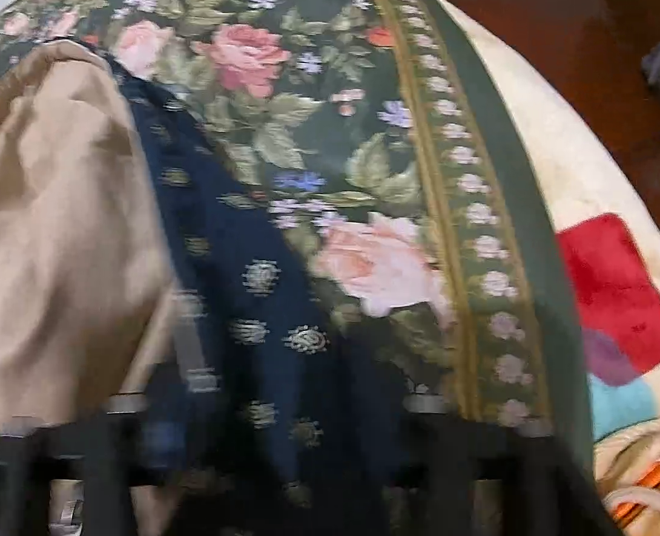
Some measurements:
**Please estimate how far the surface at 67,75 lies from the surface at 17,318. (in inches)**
6

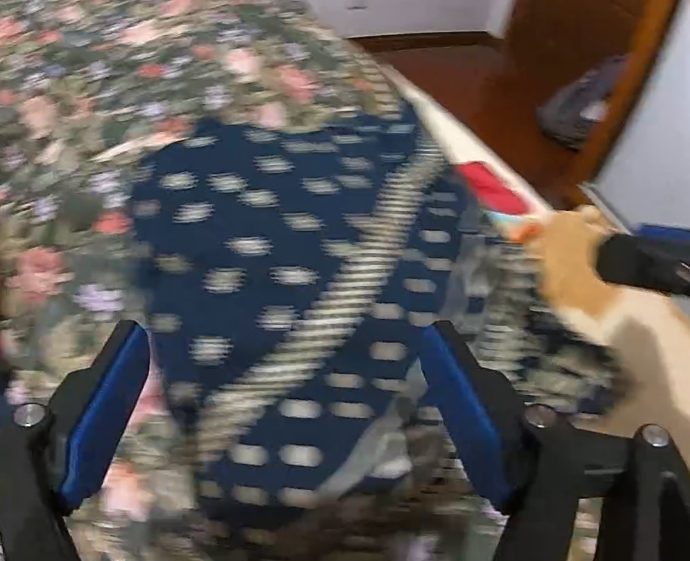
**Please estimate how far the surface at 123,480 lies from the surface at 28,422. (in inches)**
7

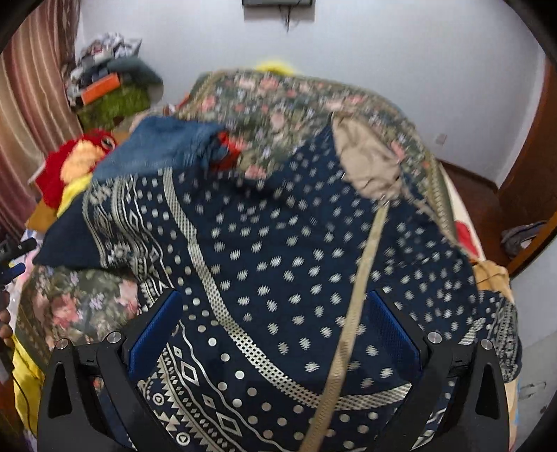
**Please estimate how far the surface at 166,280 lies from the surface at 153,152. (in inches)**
9

